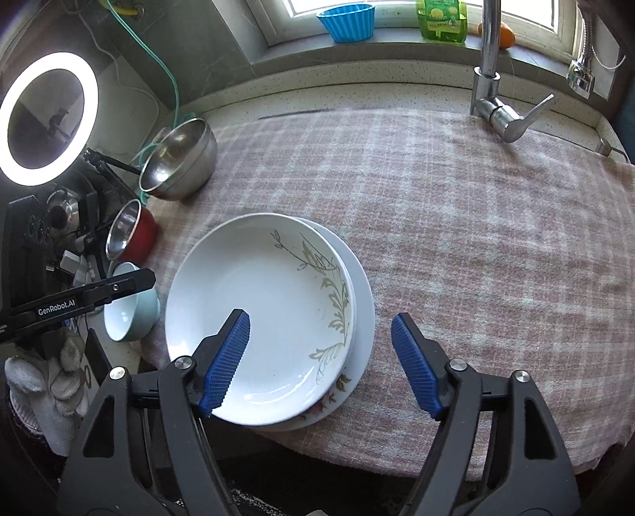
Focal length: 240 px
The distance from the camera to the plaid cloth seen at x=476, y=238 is 7.8 in.
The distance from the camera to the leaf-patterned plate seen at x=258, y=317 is 8.6 in.
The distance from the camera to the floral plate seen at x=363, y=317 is 7.0 in.
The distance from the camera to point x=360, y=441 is 6.5 in.
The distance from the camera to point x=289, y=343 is 7.6 in.
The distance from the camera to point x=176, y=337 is 7.7 in.
